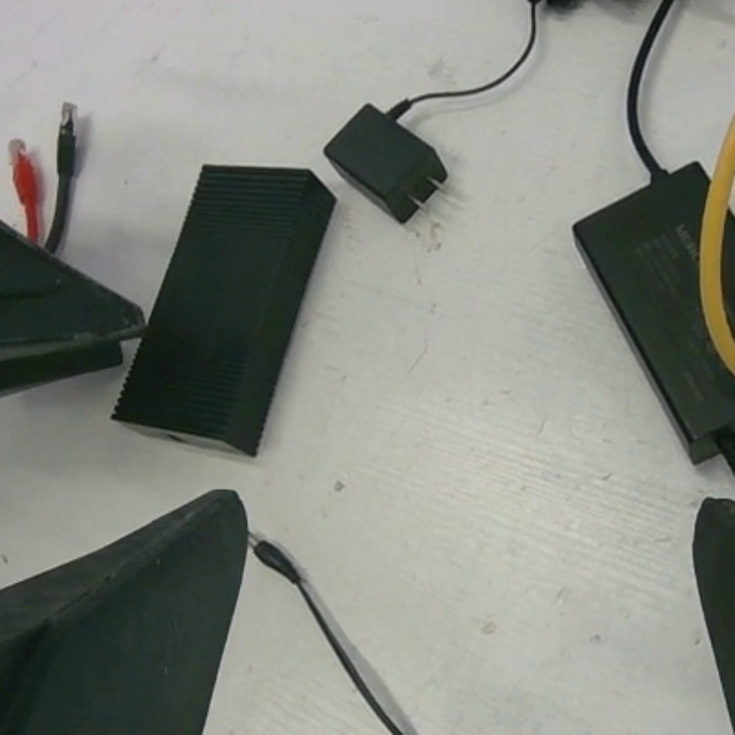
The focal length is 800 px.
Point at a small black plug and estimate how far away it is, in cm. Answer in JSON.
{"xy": [383, 158], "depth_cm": 37.6}
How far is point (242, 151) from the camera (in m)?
0.437
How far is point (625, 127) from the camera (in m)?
0.375
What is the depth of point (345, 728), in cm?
32.5
